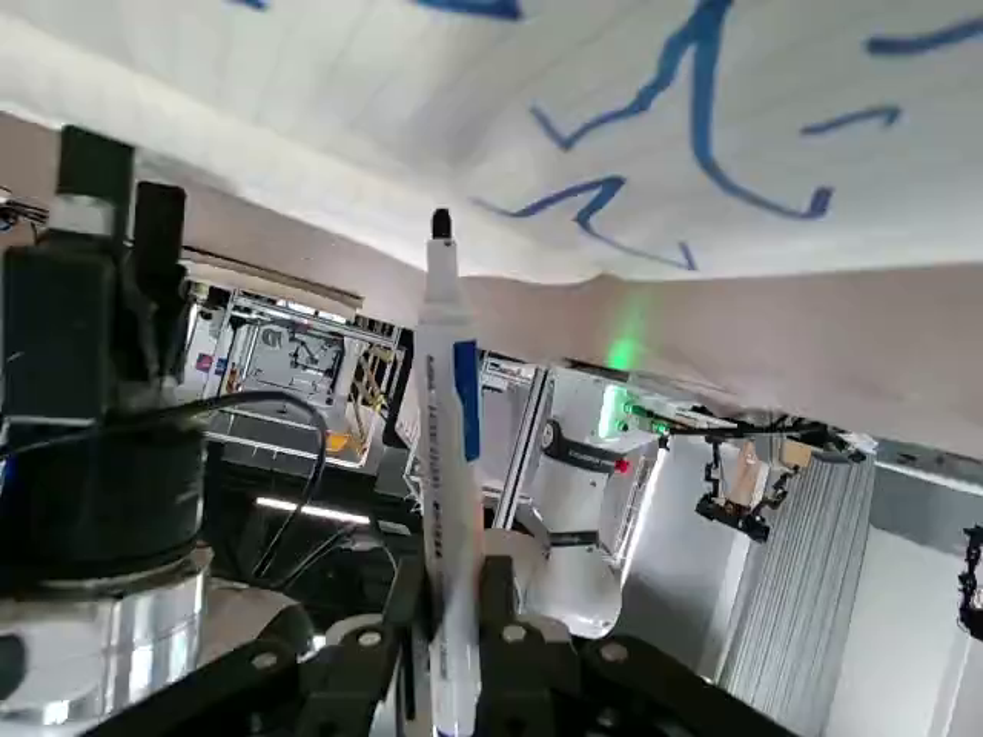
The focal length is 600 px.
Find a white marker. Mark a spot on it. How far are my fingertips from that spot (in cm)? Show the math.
Where the fingertips would meet: at (460, 579), depth ≈ 15.6 cm
White marker: at (446, 364), depth ≈ 12.7 cm
Ahead = object depth - fingertip depth = 12.7 - 15.6 = -2.9 cm
Right of the fingertips ≈ -0.2 cm
Down from the fingertips ≈ -5.6 cm
Total distance = √(ahead² + right² + down²) = √((-2.9)² + (-0.2)² + (-5.6)²) = 6.3 cm
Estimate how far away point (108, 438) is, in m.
0.227
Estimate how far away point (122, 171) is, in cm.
20.6
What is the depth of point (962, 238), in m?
0.099
